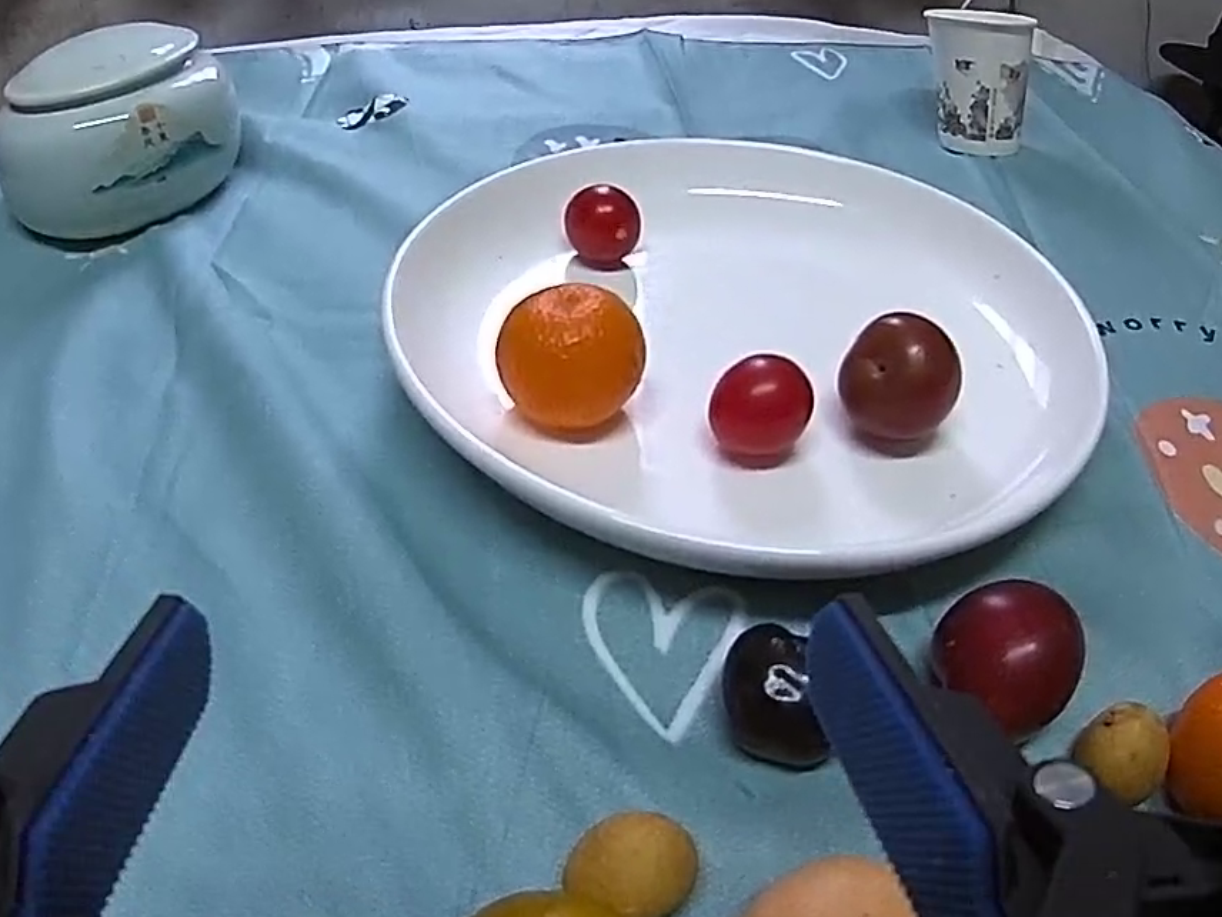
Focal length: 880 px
Input: Horizontal centring check: should the paper cup move left or right, with the camera held still?
Output: left
Input: Tell me the move, in the camera's own directions (left/right, up/down, forward/back), that brings the paper cup located at <985, 50> to where the blue patterned cloth located at <446, 682> is.
Output: 289 mm left, 258 mm down, 220 mm back
Input: Moving the white plate located at <763, 243> toward the paper cup: is that a move to the left or to the right in this view?
Output: right
